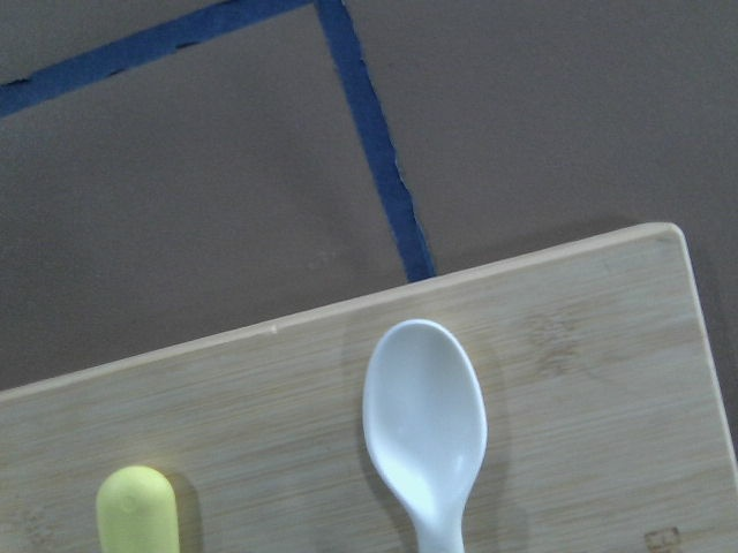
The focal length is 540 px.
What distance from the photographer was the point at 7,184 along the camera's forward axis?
0.174m

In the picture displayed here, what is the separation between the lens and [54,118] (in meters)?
0.172

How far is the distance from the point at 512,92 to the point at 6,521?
0.668 feet

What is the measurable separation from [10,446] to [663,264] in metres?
0.200

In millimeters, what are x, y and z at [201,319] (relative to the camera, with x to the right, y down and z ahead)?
(-54, 13, 173)

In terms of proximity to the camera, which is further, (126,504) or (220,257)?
(220,257)

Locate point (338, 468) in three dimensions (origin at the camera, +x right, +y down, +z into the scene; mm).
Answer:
(-9, 56, 159)

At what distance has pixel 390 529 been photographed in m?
0.159

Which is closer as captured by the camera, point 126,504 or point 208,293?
point 126,504

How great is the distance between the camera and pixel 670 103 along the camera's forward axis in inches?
6.48

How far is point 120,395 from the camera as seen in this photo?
16.0 cm

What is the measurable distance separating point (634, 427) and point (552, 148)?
0.087 meters

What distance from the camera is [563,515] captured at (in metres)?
0.157

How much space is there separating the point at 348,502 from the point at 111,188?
0.124 m

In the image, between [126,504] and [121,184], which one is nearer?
[126,504]

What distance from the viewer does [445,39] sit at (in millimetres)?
167

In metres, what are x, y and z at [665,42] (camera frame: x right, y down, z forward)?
(0.091, -0.073, 0.164)

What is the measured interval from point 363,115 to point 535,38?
0.190 feet

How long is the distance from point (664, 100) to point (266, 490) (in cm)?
16.9

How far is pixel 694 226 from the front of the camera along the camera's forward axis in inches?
6.54

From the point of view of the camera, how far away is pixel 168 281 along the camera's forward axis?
0.173m
